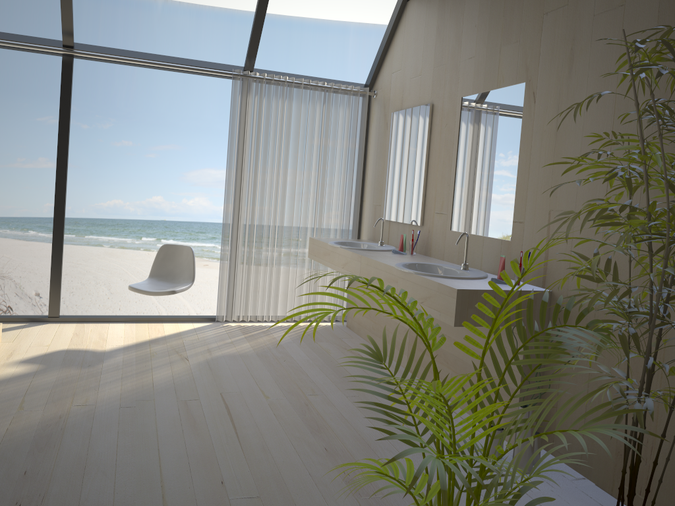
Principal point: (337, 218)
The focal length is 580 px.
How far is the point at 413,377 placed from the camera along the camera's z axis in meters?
1.55

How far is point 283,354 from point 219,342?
0.53 metres

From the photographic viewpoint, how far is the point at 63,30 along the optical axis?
432cm

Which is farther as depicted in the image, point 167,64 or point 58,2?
point 58,2

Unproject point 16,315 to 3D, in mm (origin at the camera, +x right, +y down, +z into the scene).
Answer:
(-2463, 752, 4481)

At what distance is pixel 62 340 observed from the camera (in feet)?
13.3

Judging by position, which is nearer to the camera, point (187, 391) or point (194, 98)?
point (187, 391)

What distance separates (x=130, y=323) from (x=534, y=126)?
3.40 m

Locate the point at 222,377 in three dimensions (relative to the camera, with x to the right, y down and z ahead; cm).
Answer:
(-70, 97, 354)

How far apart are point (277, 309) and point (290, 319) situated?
0.15 metres

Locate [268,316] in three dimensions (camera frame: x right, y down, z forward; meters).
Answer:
(-0.58, 0.84, 4.95)

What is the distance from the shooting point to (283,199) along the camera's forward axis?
16.2 feet

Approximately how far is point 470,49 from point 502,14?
1.13 ft

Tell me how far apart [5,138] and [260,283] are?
35.5 feet

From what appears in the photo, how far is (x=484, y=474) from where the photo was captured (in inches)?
55.0

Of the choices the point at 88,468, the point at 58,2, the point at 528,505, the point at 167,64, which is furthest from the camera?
the point at 58,2

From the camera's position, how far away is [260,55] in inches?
584

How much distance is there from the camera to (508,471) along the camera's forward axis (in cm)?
147

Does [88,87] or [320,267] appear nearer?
[320,267]

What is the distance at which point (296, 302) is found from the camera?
5.08 metres

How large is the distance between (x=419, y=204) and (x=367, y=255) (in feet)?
2.03

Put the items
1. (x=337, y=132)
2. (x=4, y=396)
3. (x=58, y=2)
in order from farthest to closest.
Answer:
(x=58, y=2) > (x=337, y=132) > (x=4, y=396)

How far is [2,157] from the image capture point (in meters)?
13.1
